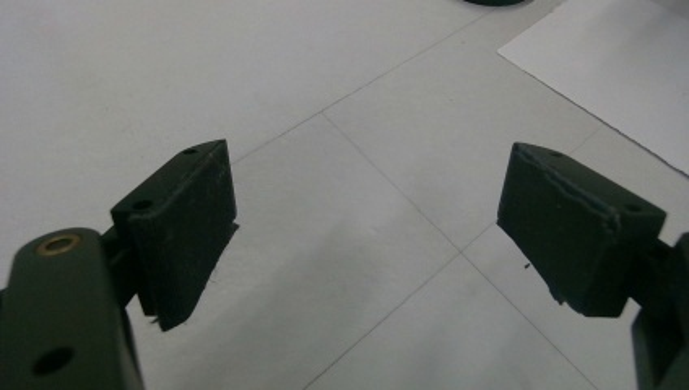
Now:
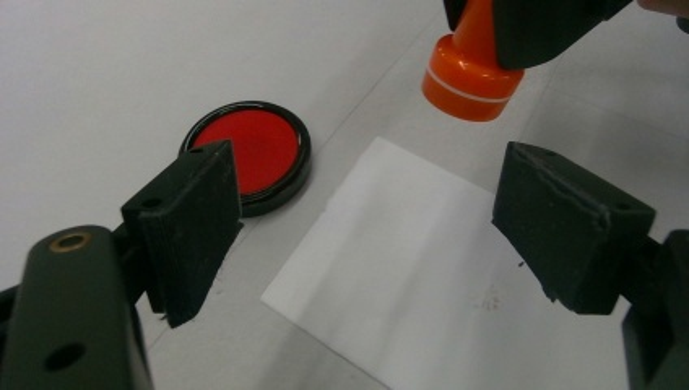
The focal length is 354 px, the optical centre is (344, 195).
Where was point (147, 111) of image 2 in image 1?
out of view
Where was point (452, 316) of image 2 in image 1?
[660, 97]
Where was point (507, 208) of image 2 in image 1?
on the gripper
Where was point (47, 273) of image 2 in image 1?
on the gripper
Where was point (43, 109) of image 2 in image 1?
out of view
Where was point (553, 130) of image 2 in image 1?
out of view
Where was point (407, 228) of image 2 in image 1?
[622, 38]
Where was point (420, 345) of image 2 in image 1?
[629, 106]
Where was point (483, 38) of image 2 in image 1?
moved
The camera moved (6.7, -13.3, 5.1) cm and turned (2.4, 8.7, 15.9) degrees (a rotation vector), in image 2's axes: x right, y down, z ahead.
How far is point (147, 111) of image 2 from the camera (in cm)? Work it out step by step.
Match in image 1: out of view, so can't triangulate
Estimated depth ≈ 21.5 cm
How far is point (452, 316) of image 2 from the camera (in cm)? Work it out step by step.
Match in image 1: (660, 97)
Lens distortion: small
Without the rotation = (660, 97) rotated by (-2.4, -8.7, -15.9) degrees = (541, 56)
Disparity in y = 56 − 316 = -260 px
Pixels from centre = 56 − 195 = -139 px
Depth = (focal length × move down − pixels from centre × move ahead) / disparity = (354 × (-13.3) − (-139) × 5.1) / (-260) = (-4708.2 − (-708.9)) / (-260) = -3999.3 / (-260) = 15.4 cm
